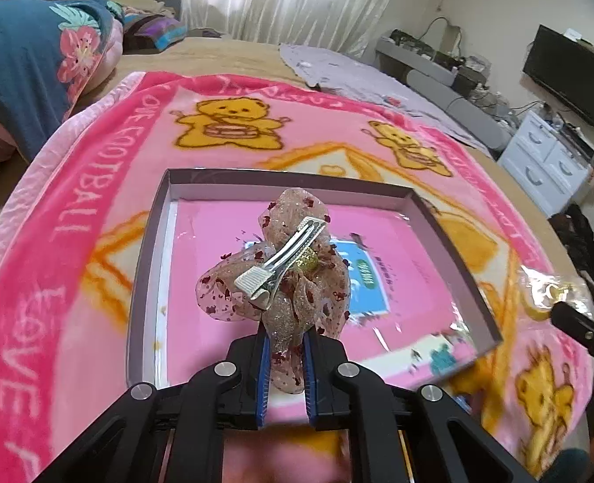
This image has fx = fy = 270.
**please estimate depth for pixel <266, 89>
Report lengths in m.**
0.536 meters

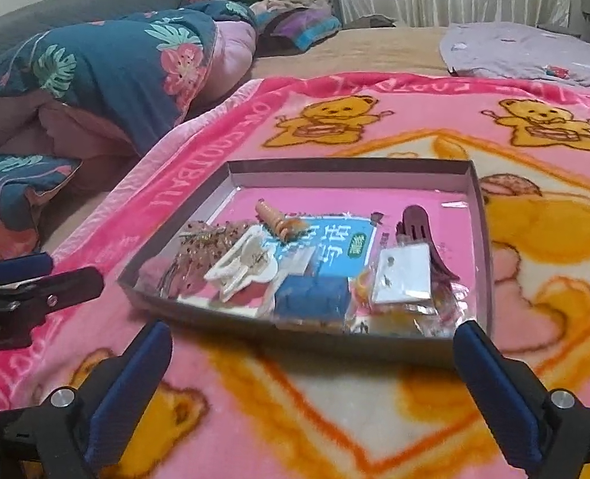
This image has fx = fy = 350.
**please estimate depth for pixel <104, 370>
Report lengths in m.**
0.080 meters

